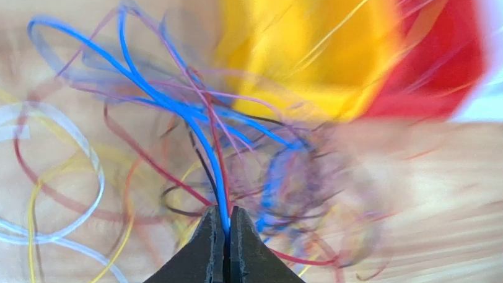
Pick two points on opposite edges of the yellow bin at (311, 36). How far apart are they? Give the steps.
True span ≈ 14.1 cm
Edges: (222, 31), (398, 31)
Apparent span = 398 - 222 = 176 px
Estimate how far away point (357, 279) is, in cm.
38.8
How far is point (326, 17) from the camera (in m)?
0.369
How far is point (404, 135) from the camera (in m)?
0.431
